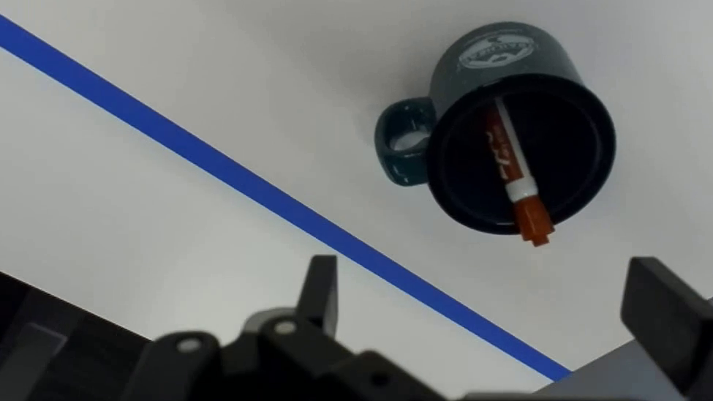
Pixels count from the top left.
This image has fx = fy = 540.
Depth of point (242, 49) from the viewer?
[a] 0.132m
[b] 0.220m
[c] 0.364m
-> [c]
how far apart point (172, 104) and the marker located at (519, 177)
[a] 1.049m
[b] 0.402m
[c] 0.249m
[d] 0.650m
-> [c]
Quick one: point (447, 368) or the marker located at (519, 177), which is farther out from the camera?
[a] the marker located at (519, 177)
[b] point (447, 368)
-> [b]
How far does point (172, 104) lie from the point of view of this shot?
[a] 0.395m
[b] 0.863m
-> [a]
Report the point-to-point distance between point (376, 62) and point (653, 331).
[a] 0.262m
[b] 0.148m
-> [a]
